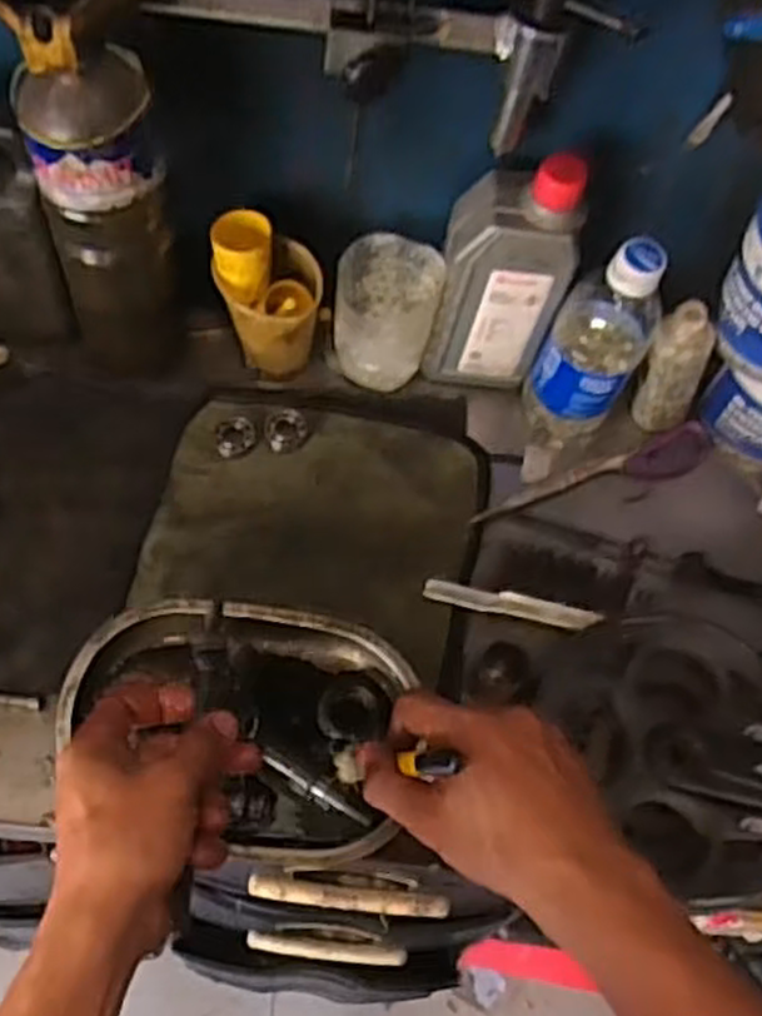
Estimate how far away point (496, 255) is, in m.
0.644
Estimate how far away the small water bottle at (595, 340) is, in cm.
66.6
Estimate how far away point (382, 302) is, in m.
0.666
